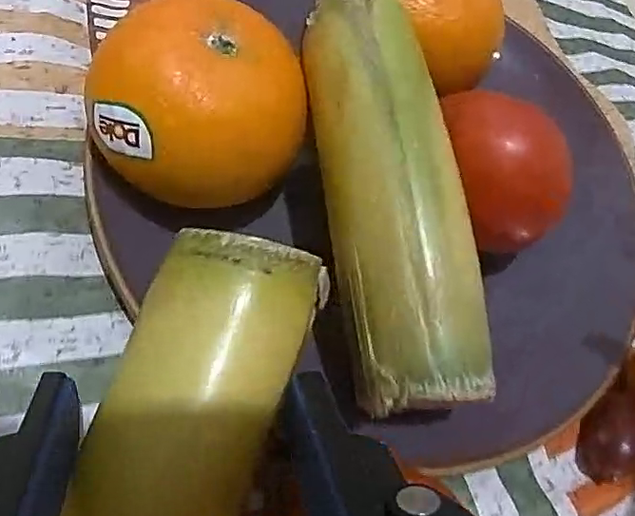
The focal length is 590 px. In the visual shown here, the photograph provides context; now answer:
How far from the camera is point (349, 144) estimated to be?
137mm

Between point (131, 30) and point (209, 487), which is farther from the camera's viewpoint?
point (131, 30)

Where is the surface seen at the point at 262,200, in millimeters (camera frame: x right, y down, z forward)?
(-16, -17, 174)

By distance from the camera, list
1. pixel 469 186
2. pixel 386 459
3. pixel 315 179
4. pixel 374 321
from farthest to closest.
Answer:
1. pixel 315 179
2. pixel 469 186
3. pixel 374 321
4. pixel 386 459

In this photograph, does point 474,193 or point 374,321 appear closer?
point 374,321

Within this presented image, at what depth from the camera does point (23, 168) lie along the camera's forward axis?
0.14m

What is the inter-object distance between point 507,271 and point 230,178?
9.8 cm

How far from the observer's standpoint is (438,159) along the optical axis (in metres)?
0.14

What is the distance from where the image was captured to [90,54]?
178 millimetres

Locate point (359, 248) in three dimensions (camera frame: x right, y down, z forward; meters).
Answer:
(0.010, -0.002, 0.133)

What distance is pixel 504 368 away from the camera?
166mm

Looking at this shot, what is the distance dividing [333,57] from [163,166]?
51 mm

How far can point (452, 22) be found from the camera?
0.17 m

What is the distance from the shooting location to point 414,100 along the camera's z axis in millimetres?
139

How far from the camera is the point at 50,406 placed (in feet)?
0.31

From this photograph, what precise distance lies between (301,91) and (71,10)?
0.10 meters

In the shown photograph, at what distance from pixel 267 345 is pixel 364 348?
3.4 cm

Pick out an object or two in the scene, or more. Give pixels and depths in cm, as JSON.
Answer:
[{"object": "tomato", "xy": [509, 170], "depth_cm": 15.3}, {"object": "dark plate", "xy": [566, 332], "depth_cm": 17.5}, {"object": "stickered orange", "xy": [200, 104], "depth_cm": 13.3}]
